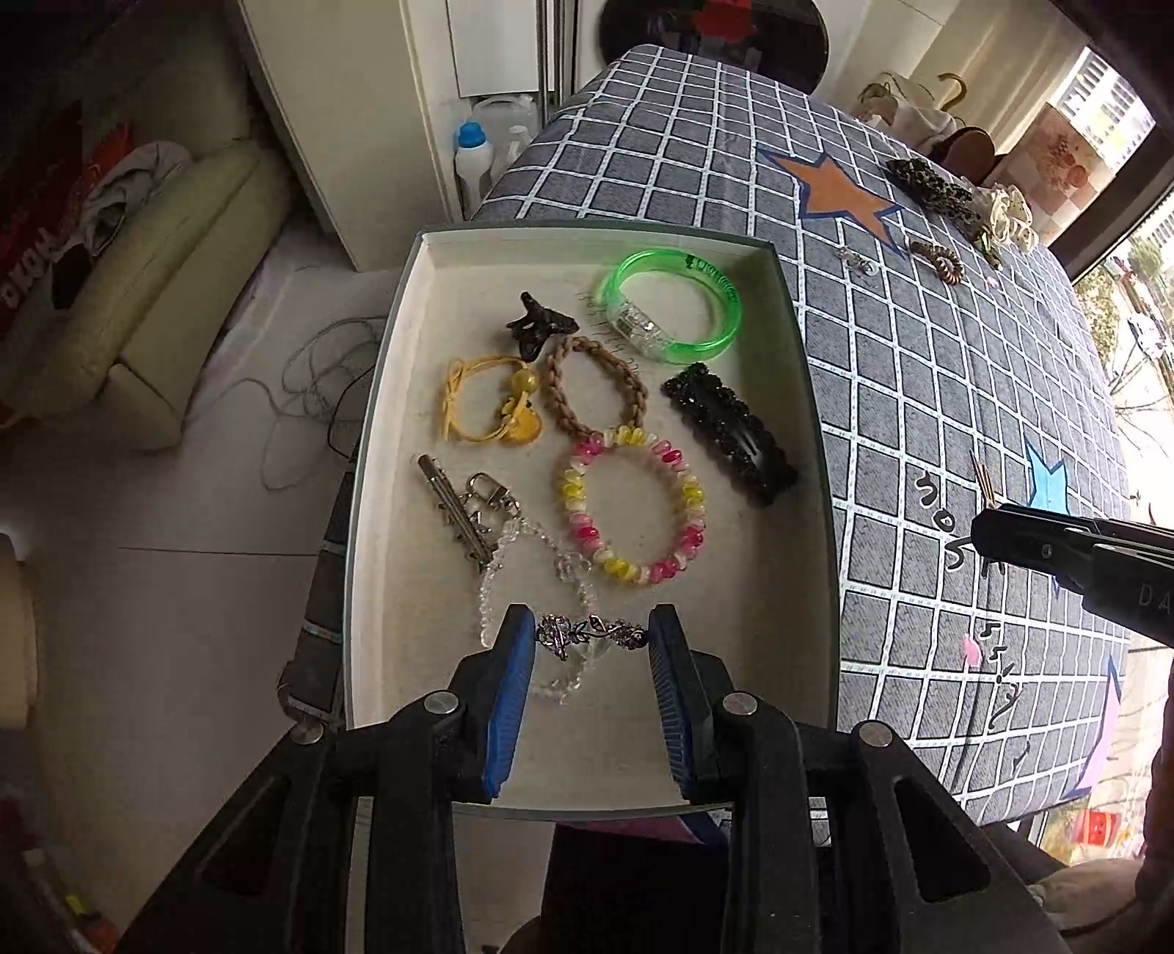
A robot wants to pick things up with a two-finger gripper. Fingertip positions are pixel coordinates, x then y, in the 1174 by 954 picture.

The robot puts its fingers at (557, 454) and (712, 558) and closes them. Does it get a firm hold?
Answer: Yes

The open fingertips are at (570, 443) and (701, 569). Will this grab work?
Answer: Yes

